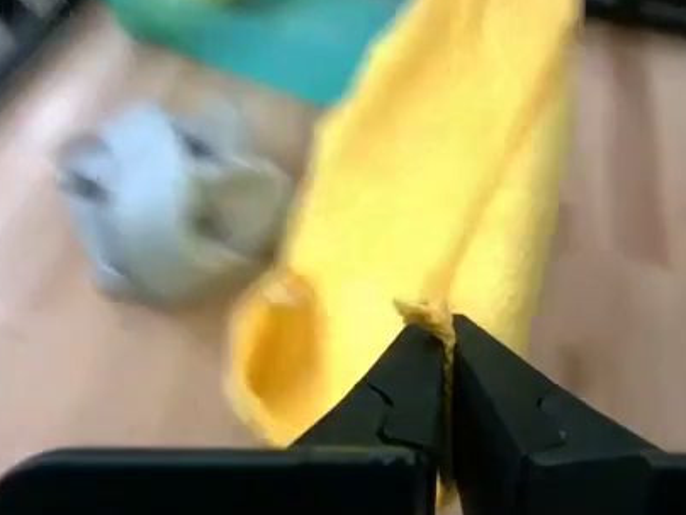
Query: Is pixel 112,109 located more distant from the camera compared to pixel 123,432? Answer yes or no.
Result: yes
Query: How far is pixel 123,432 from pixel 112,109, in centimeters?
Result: ~27 centimetres
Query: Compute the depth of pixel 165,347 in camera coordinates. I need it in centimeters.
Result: ~35 centimetres
